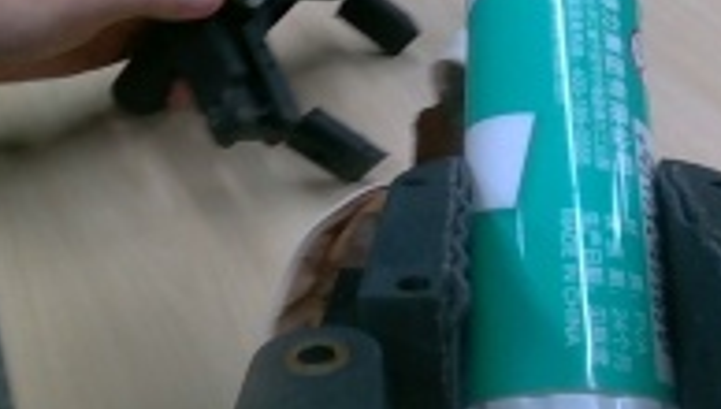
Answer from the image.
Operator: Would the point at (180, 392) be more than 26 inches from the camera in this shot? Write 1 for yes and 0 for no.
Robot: 0
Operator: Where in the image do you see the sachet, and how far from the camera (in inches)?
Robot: Not visible
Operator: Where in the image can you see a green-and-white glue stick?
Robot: (559, 158)
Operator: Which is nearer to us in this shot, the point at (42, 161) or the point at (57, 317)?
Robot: The point at (57, 317)
